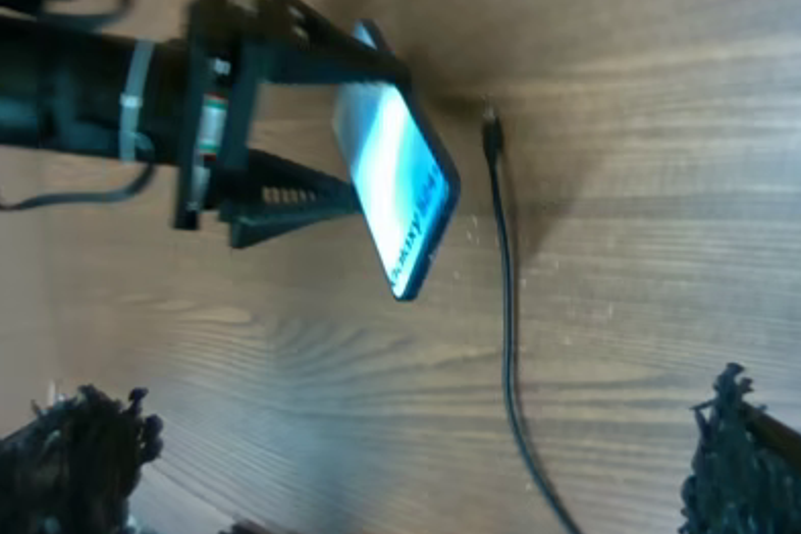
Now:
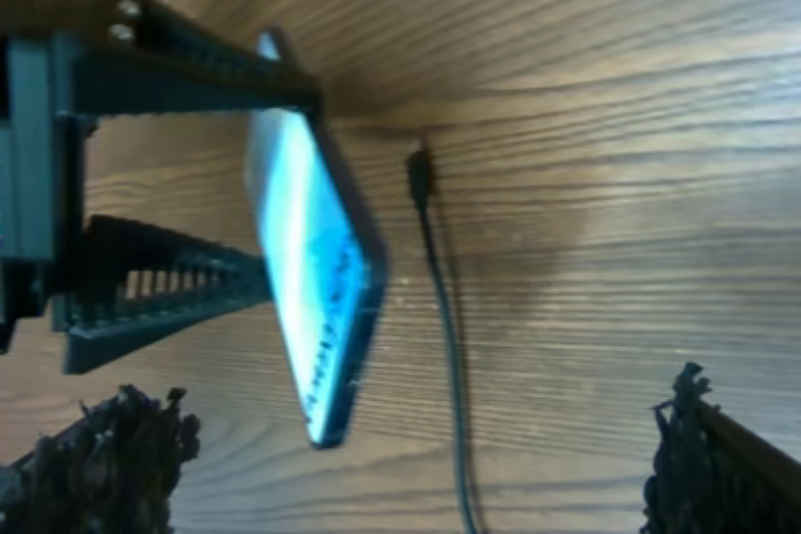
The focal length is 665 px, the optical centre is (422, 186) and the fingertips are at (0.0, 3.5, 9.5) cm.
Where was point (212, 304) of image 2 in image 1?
[325, 211]
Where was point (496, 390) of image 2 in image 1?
[539, 308]
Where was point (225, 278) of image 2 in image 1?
[329, 196]
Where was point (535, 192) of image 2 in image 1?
[579, 155]
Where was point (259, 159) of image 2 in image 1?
[352, 118]
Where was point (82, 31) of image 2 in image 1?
[279, 30]
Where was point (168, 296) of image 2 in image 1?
[298, 209]
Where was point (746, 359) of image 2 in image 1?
[732, 292]
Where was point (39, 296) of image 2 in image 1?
[217, 198]
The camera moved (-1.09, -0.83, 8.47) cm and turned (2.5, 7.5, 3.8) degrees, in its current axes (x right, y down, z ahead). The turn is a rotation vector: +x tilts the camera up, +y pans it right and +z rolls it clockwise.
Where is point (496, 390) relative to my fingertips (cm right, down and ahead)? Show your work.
Same point in image 1: (539, 308)
Lens distortion: small
With the camera's turn undone = (539, 308) rotated by (-2.5, -7.5, -3.8) degrees = (460, 331)
Parallax in y = 331 - 390 = -59 px
Pixels from centre = 331 - 186 = 145 px
Depth = (focal length × move down - pixels from centre × move ahead) / parallax = (665 × (-0.83) - 145 × 8.47) / (-59) = (-551.95 - 1228.15) / (-59) = -1780.1 / (-59) = 30.2 cm
Right of the camera = (x - centre x) × depth / focal length = (496 - 422) × 30.2 / 665 = 3.4 cm
Down from the camera = (y - centre y) × depth / focal length = (390 - 186) × 30.2 / 665 = 9.3 cm
Offset = (right, down, depth) - fingertips = (3.4, 9.3, 30.2) - (0.0, 3.5, 9.5) = (3.4, 5.8, 20.7) cm
Between the fingers? no
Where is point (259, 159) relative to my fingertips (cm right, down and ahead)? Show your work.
Same point in image 1: (352, 118)
Lens distortion: small
With the camera's turn undone = (352, 118) rotated by (-2.5, -7.5, -3.8) degrees = (259, 154)
Parallax in y = 154 - 159 = -5 px, too small to triangulate
Estimated depth ≈ 27.5 cm
Right of the camera = (x - centre x) × depth / focal length = (259 - 422) × 27.5 / 665 = -6.7 cm
Down from the camera = (y - centre y) × depth / focal length = (159 - 186) × 27.5 / 665 = -1.1 cm
Offset = (right, down, depth) - fingertips = (-6.7, -1.1, 27.5) - (0.0, 3.5, 9.5) = (-6.7, -4.6, 18.0) cm
Between the fingers? no
